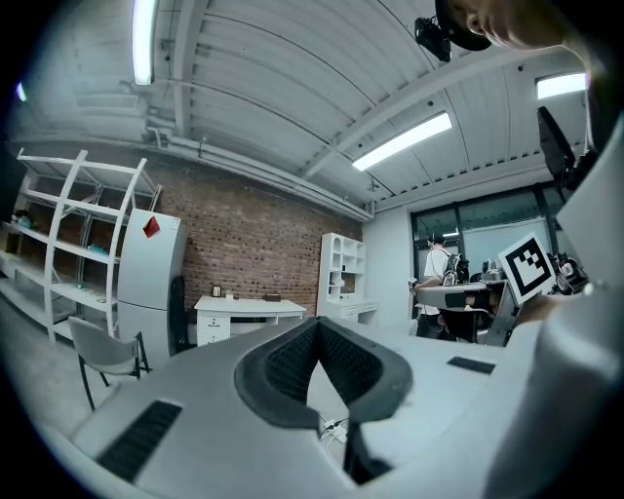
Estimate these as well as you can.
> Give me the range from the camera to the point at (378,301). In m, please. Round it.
2.69 m.
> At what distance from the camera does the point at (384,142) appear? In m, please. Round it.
1.27 m.
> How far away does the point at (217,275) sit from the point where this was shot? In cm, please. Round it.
168 cm.
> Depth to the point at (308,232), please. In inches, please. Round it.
101 in.
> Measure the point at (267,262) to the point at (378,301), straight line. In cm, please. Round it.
223 cm.
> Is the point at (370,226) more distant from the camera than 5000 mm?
Nope.
